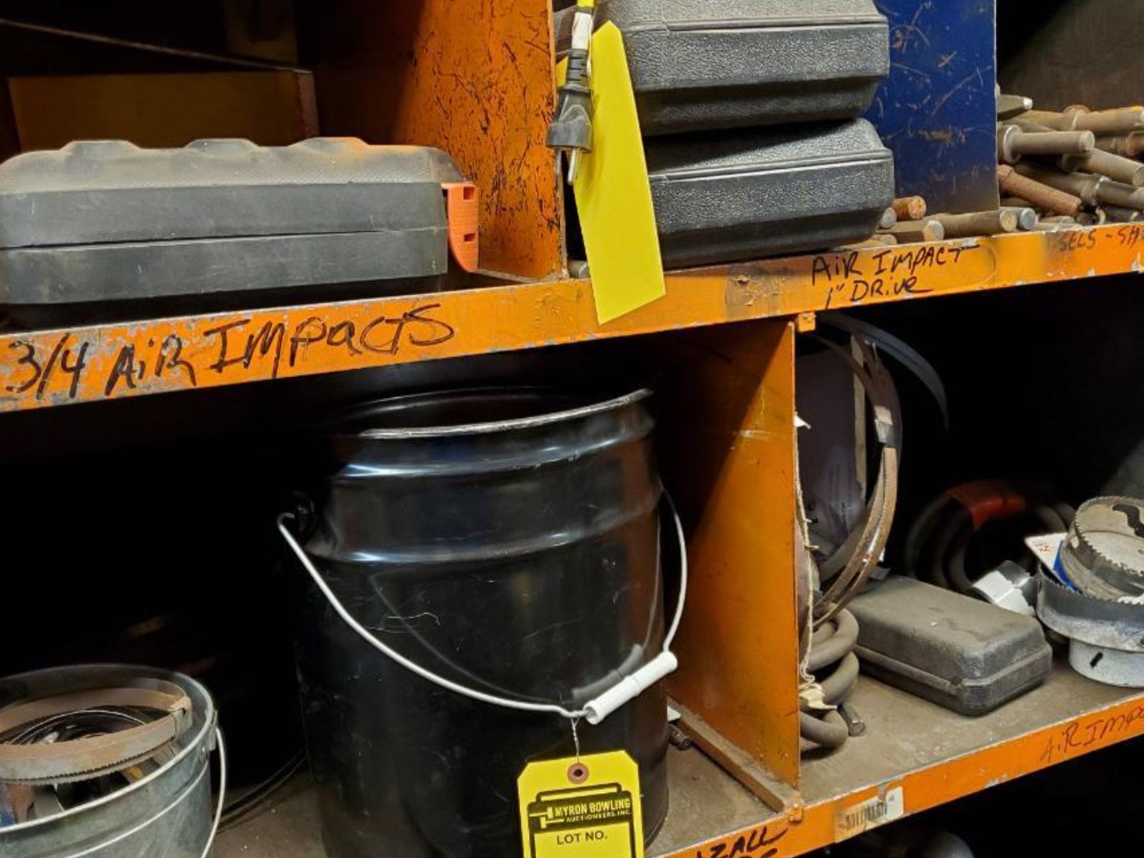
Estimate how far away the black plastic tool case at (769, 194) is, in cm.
71.3
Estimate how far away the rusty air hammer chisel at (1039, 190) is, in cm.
100.0
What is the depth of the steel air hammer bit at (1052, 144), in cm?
102.0
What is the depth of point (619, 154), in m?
0.671
